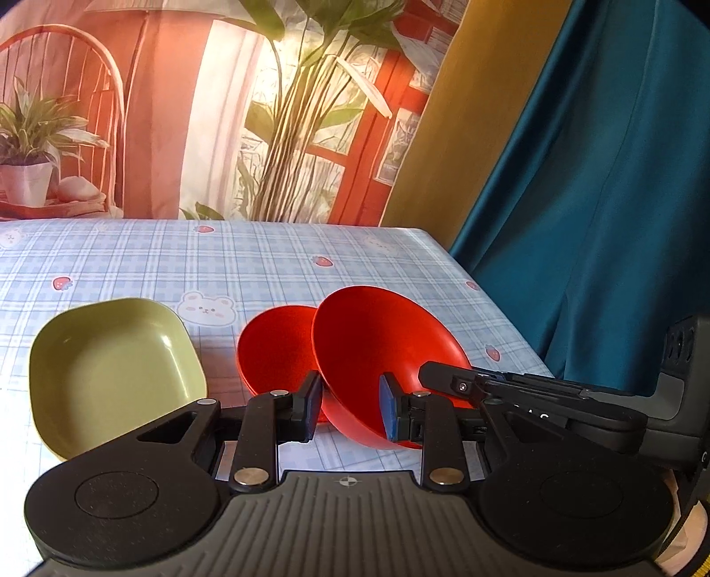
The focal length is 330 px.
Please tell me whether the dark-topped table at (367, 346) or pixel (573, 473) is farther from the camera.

no dark-topped table visible

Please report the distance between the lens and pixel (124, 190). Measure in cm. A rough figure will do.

44 cm

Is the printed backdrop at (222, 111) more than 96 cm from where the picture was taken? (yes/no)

no

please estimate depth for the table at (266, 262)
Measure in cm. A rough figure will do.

41 cm

